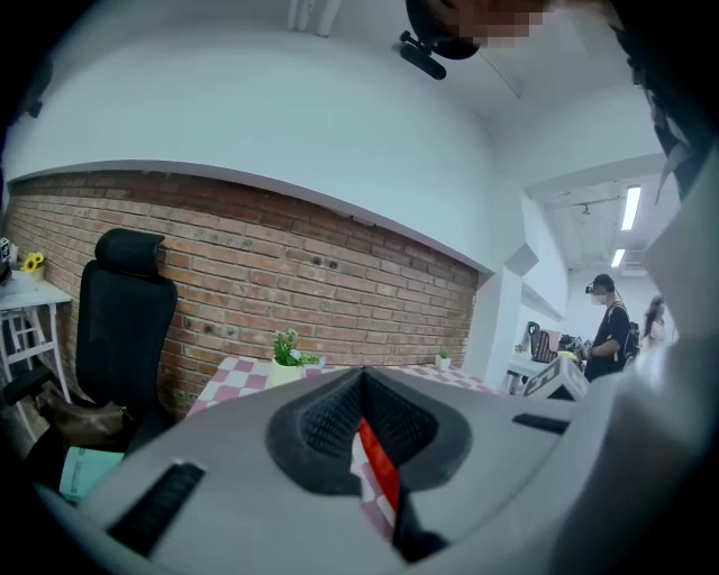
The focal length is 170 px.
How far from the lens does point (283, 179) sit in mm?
497

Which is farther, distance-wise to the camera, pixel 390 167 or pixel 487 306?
pixel 487 306

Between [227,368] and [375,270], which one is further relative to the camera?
[375,270]

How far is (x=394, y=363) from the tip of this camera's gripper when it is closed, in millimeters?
844

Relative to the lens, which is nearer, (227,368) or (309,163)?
(227,368)

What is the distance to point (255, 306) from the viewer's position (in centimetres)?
59.9

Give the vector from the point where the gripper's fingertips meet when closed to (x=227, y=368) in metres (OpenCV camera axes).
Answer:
(-0.462, 0.229, 0.348)

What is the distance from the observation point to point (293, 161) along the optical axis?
1.654ft

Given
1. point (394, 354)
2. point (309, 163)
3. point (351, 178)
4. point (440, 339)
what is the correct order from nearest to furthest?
point (309, 163) < point (351, 178) < point (394, 354) < point (440, 339)

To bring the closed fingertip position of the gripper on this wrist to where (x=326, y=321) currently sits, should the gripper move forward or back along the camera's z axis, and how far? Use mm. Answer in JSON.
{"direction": "forward", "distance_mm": 600}

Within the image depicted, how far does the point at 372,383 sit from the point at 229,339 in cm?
71.3

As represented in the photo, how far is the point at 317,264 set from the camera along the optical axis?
27.19 inches

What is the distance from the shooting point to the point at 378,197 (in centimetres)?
63.6

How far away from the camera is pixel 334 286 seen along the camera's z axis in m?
0.721

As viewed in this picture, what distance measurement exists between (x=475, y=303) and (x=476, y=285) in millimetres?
136

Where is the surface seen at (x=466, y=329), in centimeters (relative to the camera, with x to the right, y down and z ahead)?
(77.2, 31.2, 109.0)

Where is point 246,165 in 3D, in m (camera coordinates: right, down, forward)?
(-0.390, -0.417, 0.442)

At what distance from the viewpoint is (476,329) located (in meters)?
1.056

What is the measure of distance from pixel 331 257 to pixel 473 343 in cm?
113.3

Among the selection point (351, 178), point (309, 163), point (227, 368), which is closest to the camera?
point (227, 368)

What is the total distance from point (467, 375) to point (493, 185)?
1415 millimetres

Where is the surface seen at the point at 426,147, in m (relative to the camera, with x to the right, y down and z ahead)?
(0.365, -0.769, 0.742)

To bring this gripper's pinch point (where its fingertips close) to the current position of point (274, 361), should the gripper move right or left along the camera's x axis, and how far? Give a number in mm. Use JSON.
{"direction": "left", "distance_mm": 283}

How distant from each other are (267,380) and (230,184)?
0.767 metres

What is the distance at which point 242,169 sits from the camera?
0.438 meters

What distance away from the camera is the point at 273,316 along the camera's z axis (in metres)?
0.626

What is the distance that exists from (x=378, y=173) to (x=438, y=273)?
0.649 m
